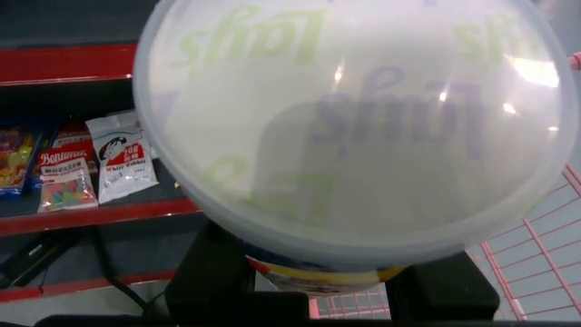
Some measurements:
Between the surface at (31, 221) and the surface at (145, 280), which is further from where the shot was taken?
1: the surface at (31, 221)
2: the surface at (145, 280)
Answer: 2
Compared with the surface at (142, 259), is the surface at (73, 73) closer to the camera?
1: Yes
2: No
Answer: 1
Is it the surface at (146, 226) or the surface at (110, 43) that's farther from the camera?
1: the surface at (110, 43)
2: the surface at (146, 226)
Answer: 2
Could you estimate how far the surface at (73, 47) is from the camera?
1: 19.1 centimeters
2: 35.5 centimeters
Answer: 2
